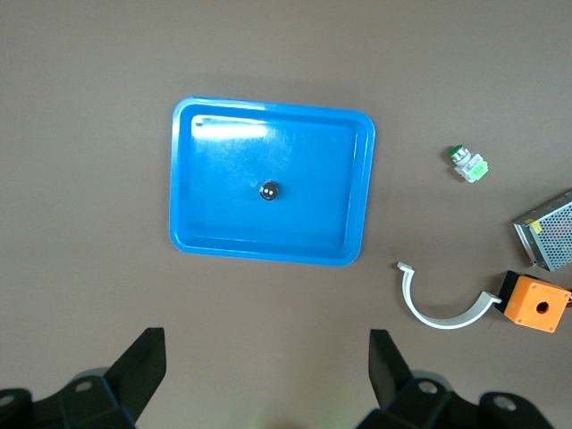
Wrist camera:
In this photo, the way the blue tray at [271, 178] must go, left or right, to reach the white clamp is right.
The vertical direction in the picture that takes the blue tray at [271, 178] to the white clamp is down.
